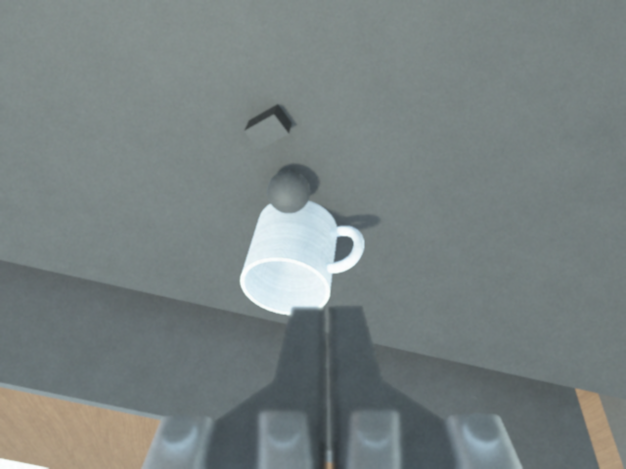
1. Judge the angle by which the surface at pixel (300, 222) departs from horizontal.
Around 90 degrees
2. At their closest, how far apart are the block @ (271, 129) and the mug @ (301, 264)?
Around 7.6cm
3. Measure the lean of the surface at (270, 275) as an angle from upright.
Around 0 degrees
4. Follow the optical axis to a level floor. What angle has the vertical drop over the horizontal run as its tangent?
Around 44 degrees
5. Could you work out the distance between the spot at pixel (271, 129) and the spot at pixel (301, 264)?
Around 12.6cm
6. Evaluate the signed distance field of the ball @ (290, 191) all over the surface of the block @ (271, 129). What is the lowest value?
Around 3.2cm
